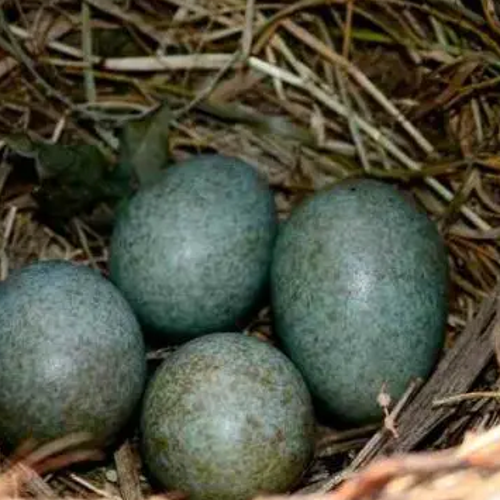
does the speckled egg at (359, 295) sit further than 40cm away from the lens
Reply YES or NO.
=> NO
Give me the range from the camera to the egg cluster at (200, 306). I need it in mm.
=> about 241mm
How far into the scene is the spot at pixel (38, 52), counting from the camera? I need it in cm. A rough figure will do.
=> about 25cm
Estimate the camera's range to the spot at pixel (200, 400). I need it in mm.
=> about 225mm
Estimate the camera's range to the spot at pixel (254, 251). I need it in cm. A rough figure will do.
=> about 24cm
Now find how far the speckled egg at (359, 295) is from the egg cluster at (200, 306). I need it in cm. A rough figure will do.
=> about 2cm
